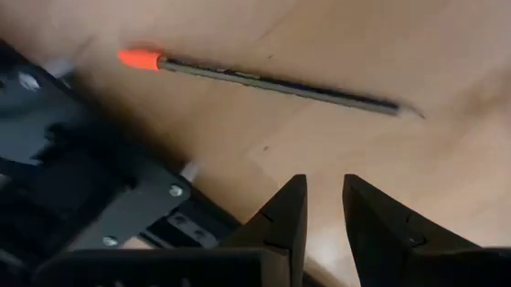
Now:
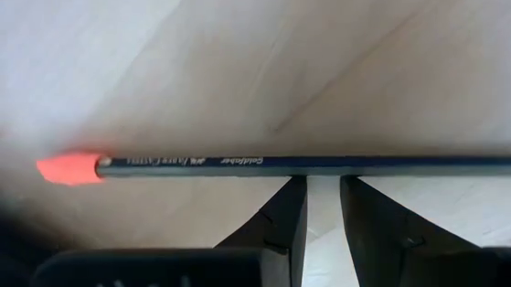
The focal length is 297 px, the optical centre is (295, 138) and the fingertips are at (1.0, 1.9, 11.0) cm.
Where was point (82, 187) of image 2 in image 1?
[144, 71]
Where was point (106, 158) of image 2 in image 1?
[164, 56]
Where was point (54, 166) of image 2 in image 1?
[130, 58]
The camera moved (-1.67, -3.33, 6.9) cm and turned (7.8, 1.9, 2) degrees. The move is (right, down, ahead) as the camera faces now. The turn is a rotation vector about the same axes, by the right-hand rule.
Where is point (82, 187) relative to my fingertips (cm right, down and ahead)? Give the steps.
Match in image 1: (144, 71)
Lens distortion: small
Corrected for the turn = (144, 71) rotated by (-7.8, -1.9, -2) degrees = (133, 117)
Disparity in y = 117 − 187 = -70 px
Pixels from centre = 117 − 138 = -21 px
Depth = (focal length × move down − pixels from centre × move ahead) / disparity = (297 × (-3.33) − (-21) × 6.9) / (-70) = (-989.01 − (-144.9)) / (-70) = -844.11 / (-70) = 12.1 cm
Right of the camera = (x − centre x) × depth / focal length = (82 − 295) × 12.1 / 297 = -8.7 cm
Down from the camera = (y − centre y) × depth / focal length = (187 − 138) × 12.1 / 297 = 2.0 cm
Offset = (right, down, depth) − fingertips = (-8.7, 2.0, 12.1) − (1.0, 1.9, 11.0) = (-9.7, 0.1, 1.1) cm
Is that point where the fingertips would close? no
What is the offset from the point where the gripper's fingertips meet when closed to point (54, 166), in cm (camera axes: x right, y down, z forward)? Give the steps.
Match in image 1: (130, 58)
Lens distortion: small
Corrected for the turn = (130, 58) rotated by (-7.8, -1.9, -2) degrees = (119, 105)
Disparity in x = 119 − 54 = 65 px
Pixels from centre = 119 − 295 = -176 px
Depth = (focal length × move right − pixels from centre × move ahead) / disparity = (297 × (-1.67) − (-176) × 6.9) / 65 = (-495.99 − (-1214.4)) / 65 = 718.41 / 65 = 11.1 cm
Right of the camera ≈ -9.2 cm
Down from the camera ≈ 1.1 cm
Offset = (right, down, depth) − fingertips = (-9.2, 1.1, 11.1) − (1.0, 1.9, 11.0) = (-10.2, -0.8, 0.1) cm
Is that point where the fingertips would close? no
